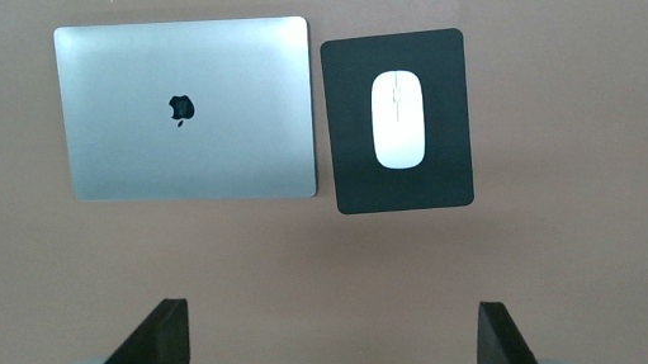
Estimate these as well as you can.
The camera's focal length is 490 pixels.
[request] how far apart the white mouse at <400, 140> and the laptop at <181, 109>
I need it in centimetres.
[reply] 25.8 centimetres
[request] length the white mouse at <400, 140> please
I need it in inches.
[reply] 4.5 inches
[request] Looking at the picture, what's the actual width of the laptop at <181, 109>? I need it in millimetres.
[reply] 209 millimetres
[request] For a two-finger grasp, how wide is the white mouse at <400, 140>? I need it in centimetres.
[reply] 5.9 centimetres
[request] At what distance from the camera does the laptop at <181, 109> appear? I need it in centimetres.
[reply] 57.5 centimetres
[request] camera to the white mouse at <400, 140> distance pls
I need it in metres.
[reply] 0.576 metres
